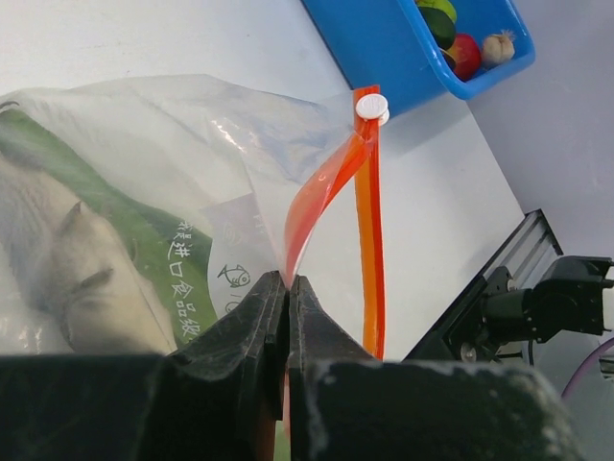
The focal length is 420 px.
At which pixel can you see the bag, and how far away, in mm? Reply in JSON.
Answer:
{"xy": [111, 173], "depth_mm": 304}

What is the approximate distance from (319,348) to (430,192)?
512 millimetres

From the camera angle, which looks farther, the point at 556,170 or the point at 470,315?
the point at 556,170

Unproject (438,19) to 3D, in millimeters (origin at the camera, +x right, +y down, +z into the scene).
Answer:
(178, -285, 565)

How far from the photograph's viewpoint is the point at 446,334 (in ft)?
1.613

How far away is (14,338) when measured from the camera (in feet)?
0.786

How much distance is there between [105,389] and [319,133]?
1.427ft

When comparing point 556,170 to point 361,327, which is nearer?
point 361,327

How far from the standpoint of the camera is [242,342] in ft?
0.283

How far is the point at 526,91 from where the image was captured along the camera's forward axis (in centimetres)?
69.6

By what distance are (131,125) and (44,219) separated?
0.348 feet

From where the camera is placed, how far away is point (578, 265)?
1.534ft

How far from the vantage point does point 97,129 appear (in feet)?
1.015

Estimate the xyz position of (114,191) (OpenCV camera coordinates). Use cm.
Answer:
(-13.7, -2.8, 29.5)

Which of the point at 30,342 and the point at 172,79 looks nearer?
the point at 30,342

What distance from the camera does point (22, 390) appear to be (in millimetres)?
32

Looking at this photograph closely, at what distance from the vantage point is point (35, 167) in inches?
10.36

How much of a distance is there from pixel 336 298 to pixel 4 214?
277 millimetres
